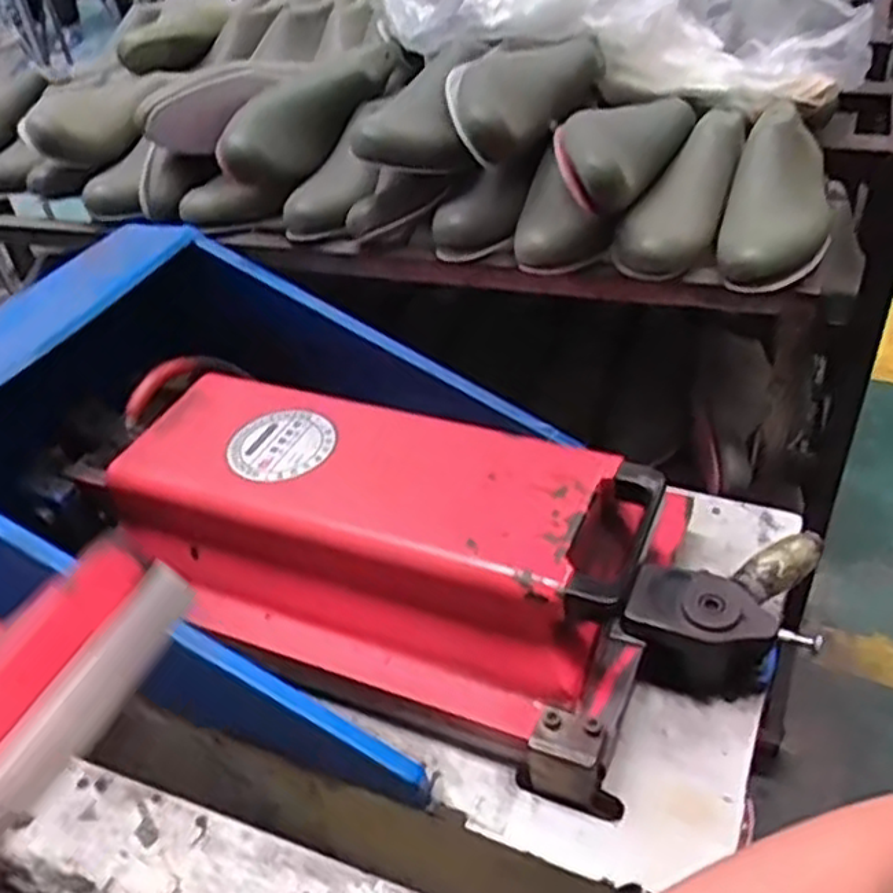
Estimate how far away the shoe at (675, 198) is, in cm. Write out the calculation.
Edges: (742, 115), (622, 273)
Physical size across the view: about 18.4 cm
Apparent size = sqrt((742 - 622)^2 + (273 - 115)^2) = 198 px
Focal length: about 860 px
Distance from the camera = focal length * physical size / apparent size = 860 * 18.4 / 198 = 79.9 cm
